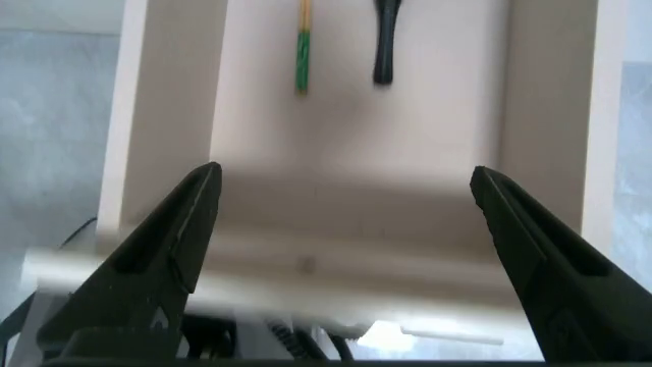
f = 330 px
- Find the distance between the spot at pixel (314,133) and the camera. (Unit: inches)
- 16.0 in
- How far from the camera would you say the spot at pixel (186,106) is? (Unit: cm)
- 34.9 cm
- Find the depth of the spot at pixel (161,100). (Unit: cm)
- 30.5 cm
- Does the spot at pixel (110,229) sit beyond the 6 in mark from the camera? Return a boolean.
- True
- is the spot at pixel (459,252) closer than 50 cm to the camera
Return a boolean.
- True
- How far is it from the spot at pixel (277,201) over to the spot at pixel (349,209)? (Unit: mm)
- 88 mm
